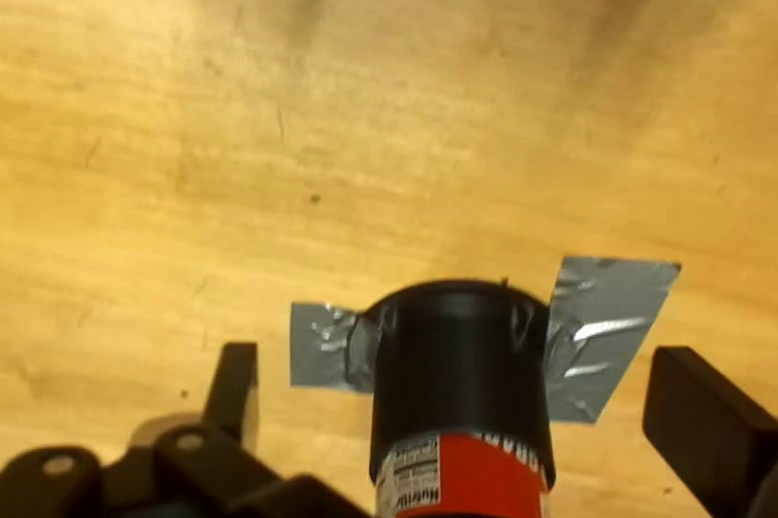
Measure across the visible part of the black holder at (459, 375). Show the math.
True size ≈ 7.4 cm
Edge pixels: (374, 388), (543, 381)
Size in pixels = √((543 - 374)² + (388 - 381)²) = 169 px
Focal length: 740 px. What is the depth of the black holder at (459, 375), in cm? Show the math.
Depth = focal length × true size / size in pixels = 740 × 7.4 / 169 = 32.4 cm
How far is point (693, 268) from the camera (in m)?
0.307
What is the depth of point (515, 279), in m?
0.323
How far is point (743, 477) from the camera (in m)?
0.126
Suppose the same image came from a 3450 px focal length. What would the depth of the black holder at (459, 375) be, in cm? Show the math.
Depth = focal length × true size / size in pixels = 3450 × 7.4 / 169 = 151.1 cm
